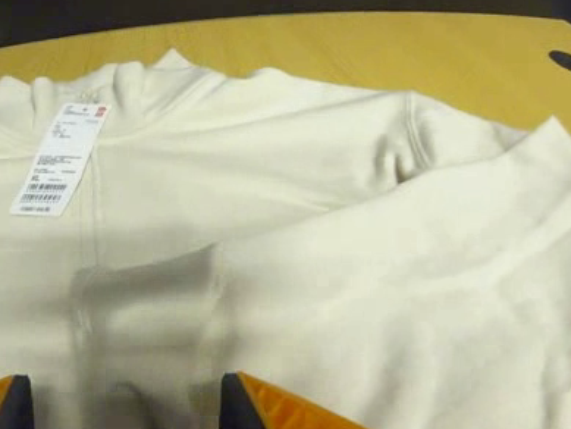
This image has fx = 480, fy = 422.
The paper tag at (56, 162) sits 26.6 centimetres from the camera.
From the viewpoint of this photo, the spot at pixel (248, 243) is 22.0 centimetres away.
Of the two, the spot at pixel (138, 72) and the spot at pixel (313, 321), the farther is the spot at pixel (138, 72).
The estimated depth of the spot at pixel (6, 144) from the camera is 26.9 centimetres.
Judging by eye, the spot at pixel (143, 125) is 29.5 centimetres from the camera.
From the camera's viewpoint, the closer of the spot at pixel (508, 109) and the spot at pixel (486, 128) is the spot at pixel (486, 128).
